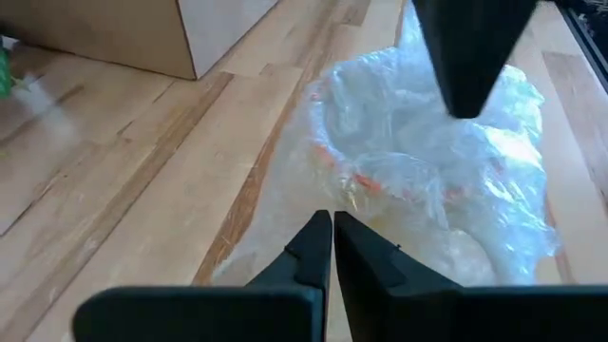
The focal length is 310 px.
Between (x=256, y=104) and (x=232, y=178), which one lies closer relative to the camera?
(x=232, y=178)

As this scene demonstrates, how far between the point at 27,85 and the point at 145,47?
0.131 meters

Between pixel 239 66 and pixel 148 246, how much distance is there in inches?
8.74

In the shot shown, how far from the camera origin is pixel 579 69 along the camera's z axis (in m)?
0.348

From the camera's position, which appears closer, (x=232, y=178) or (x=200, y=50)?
(x=232, y=178)

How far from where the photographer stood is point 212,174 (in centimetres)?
24.6

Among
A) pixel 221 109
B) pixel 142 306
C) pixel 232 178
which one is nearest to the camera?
pixel 142 306

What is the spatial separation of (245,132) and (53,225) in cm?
15.6

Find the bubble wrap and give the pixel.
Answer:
(313,205)

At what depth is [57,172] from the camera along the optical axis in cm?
24.3

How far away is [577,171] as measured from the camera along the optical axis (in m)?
0.252

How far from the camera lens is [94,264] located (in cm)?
19.5

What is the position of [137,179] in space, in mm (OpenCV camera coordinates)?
(-133, 4, 241)

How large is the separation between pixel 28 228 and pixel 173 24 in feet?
0.664

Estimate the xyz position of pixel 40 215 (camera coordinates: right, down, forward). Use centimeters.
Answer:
(-19.0, 2.9, 21.7)

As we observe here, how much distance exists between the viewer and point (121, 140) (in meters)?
0.268

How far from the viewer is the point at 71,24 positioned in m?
0.322

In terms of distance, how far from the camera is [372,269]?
65 mm
